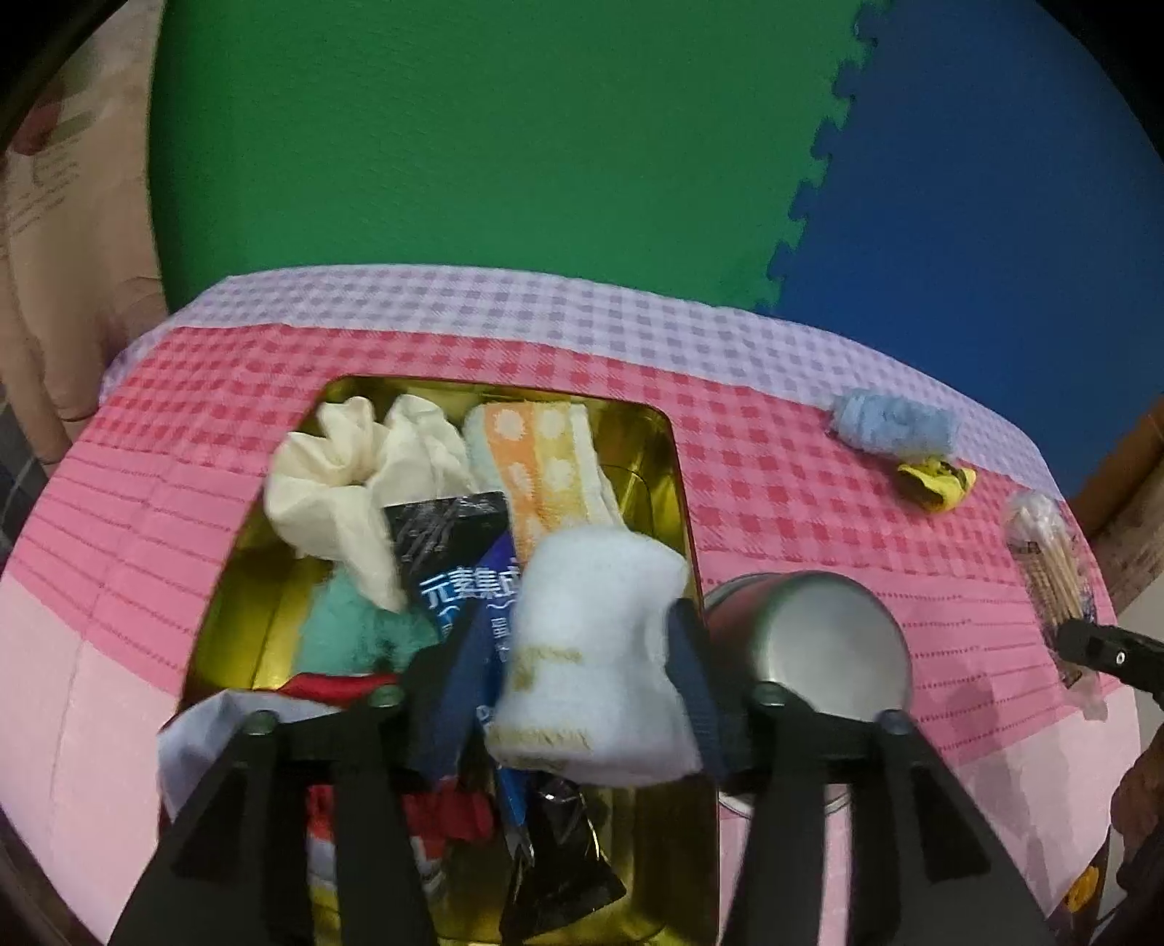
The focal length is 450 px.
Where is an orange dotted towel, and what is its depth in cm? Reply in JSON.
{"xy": [546, 466], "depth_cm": 18.8}
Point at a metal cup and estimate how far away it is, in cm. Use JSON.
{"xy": [815, 641], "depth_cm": 15.2}
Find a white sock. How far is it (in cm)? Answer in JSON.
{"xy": [597, 641], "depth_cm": 11.6}
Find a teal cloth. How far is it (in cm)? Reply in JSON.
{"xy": [350, 626], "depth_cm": 13.2}
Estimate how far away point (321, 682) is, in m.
0.110
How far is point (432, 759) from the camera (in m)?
0.066
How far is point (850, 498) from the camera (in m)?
0.272
